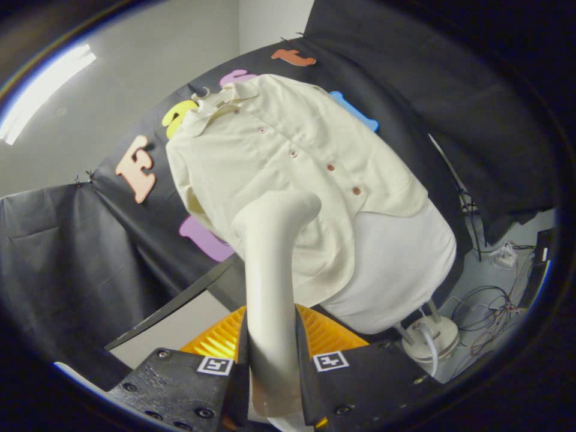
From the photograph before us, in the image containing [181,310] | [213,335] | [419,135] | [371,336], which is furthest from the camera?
[419,135]

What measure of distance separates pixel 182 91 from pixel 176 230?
867 millimetres

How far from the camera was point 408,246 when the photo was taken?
1.051 ft

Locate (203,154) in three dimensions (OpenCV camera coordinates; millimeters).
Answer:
(-184, -159, 389)

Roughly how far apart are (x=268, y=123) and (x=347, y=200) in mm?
252

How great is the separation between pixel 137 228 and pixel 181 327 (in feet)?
2.41

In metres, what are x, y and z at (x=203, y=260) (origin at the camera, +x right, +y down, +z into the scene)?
(-0.344, 0.205, 0.728)

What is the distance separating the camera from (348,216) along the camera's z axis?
0.35 meters

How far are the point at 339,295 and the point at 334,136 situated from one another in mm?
359

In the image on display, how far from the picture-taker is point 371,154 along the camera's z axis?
14.17 inches

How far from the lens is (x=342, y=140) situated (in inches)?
14.69

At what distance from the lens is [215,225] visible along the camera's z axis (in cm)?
37.6

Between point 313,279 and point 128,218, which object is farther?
point 128,218

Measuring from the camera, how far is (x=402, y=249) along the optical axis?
32.1 cm

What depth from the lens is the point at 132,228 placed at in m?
0.69

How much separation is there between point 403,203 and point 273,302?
1.095 feet

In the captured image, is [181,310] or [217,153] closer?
[181,310]

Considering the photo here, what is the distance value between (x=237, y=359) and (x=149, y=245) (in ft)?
2.84

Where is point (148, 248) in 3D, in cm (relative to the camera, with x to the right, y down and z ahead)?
(-60.5, 15.9, 69.0)

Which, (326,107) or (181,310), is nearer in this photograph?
(181,310)

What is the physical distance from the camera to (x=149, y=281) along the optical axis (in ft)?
1.97

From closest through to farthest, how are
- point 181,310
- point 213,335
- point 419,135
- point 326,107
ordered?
point 213,335 < point 181,310 < point 326,107 < point 419,135

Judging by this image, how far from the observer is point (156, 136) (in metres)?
0.72
